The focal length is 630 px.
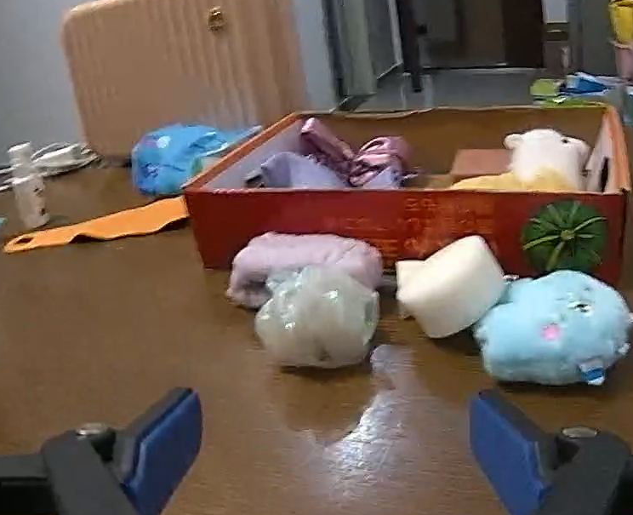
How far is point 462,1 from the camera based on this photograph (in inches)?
175.40

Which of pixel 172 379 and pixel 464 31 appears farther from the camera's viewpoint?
pixel 464 31

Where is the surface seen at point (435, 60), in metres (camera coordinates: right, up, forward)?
(0.918, 1.532, 4.721)

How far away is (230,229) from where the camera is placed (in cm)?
48.6

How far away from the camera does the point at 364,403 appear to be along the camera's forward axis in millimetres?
337

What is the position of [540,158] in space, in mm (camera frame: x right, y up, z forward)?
(167, 74, 448)

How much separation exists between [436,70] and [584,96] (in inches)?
85.64

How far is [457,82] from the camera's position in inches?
169.16

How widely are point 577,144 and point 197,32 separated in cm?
46.9

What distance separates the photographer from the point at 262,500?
11.17 inches

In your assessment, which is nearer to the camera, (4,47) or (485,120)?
(485,120)

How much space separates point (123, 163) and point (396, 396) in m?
0.655

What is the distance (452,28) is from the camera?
4.578 meters

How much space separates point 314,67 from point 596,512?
11.854 feet

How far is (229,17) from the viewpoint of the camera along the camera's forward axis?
70.1cm

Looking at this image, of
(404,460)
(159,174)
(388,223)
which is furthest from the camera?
(159,174)

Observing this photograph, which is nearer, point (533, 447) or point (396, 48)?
point (533, 447)

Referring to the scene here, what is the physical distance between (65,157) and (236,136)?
1.129ft

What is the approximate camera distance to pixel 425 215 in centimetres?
41.6

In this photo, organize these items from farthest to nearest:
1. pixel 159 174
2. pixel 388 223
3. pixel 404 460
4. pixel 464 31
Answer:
pixel 464 31 → pixel 159 174 → pixel 388 223 → pixel 404 460

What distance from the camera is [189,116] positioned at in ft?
2.550

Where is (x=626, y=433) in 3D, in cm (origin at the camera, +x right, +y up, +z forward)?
(15.1, -8.7, 27.6)

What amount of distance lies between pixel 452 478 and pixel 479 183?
23.6cm
